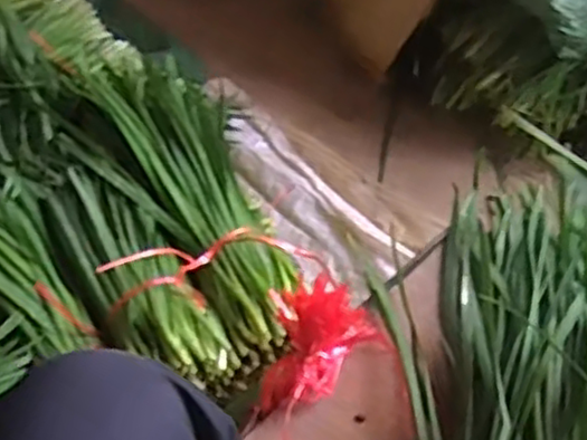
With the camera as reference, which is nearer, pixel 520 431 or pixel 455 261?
pixel 520 431

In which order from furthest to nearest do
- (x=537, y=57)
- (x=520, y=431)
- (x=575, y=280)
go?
1. (x=537, y=57)
2. (x=575, y=280)
3. (x=520, y=431)

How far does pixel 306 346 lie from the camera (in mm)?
606

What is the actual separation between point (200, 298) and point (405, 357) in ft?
0.654

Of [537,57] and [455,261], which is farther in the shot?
[537,57]

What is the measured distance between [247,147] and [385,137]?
198 millimetres

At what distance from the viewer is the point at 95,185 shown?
790 millimetres

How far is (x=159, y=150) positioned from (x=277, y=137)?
11.83 inches

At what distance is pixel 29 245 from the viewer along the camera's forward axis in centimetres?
75.8

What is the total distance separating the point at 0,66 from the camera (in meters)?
0.894

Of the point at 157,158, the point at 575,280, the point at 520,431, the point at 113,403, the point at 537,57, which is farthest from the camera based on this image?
the point at 537,57

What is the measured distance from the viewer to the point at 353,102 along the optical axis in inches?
46.67

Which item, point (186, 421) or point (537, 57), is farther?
point (537, 57)

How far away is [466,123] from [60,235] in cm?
60.0

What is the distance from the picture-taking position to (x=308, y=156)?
3.487 feet

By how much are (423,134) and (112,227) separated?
0.513 m

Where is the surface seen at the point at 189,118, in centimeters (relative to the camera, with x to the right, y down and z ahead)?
(-11.5, -11.2, 86.1)

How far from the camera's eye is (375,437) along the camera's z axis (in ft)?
2.020

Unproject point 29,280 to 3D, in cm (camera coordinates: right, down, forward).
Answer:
(-24.8, 5.7, 73.9)

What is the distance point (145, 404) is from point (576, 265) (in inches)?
16.02

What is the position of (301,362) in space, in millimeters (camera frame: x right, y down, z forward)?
(6, 113, 620)

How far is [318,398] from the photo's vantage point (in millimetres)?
629

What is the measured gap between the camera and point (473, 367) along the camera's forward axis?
0.611 m
